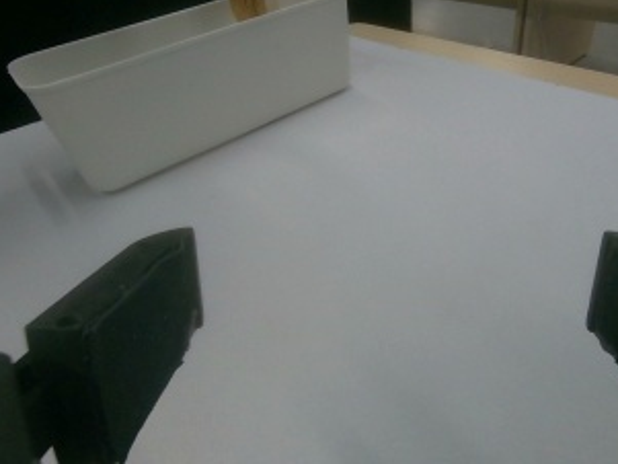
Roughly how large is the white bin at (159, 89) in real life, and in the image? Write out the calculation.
Actual size ≈ 26.1 cm
Edges: (49, 128), (347, 42)
Size in pixels = √((347 - 49)² + (128 - 42)²) = 310 px
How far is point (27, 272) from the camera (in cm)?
29.8
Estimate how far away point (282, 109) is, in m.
0.42
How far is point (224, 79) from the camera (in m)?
0.37
